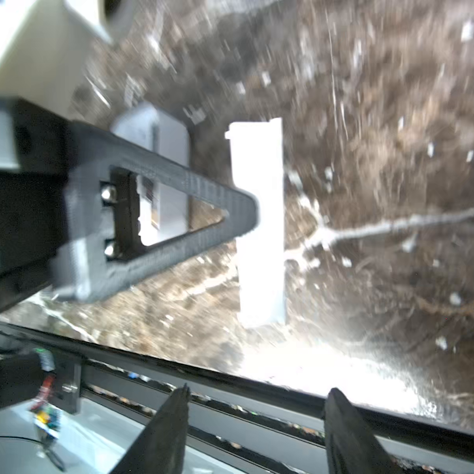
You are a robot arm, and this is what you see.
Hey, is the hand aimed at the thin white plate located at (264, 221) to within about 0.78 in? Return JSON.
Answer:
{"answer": false}
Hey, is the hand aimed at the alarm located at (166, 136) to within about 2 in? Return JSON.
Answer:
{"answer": false}
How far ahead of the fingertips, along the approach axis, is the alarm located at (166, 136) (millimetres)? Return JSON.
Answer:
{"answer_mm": 219}
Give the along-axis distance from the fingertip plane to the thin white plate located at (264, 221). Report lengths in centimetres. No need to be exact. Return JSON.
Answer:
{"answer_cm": 6}
